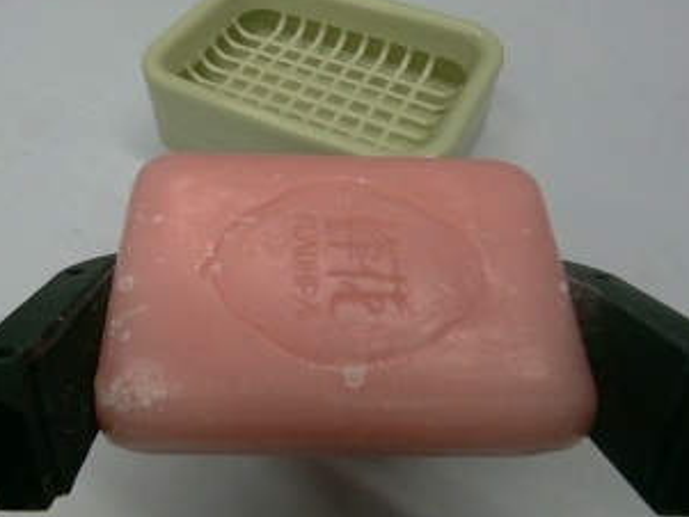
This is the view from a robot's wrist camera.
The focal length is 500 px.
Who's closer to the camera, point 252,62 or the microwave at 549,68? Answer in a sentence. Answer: I can't see the microwave here.
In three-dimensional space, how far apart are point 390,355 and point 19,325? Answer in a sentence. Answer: As the crow flies, point 390,355 to point 19,325 is 5.2 cm.
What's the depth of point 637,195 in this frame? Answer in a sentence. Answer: Point 637,195 is at a depth of 19.4 cm.
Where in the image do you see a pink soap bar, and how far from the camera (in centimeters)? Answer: 342,303, 7.5 cm
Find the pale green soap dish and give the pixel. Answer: 330,69
